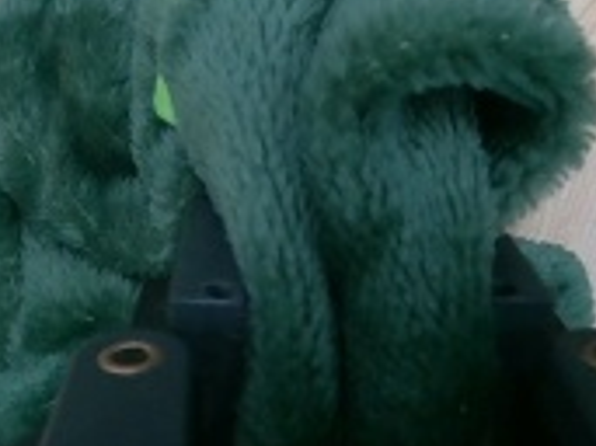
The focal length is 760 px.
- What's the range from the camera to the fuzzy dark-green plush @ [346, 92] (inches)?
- 3 in
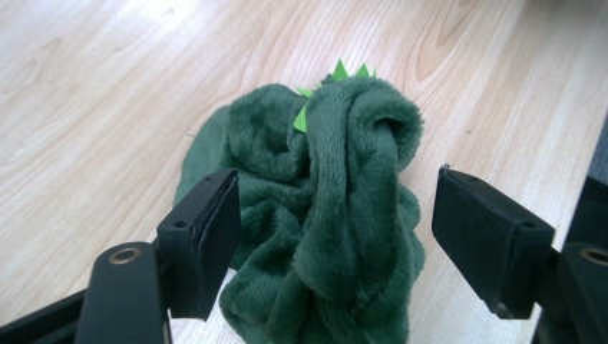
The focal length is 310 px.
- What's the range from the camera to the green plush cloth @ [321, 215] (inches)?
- 5 in
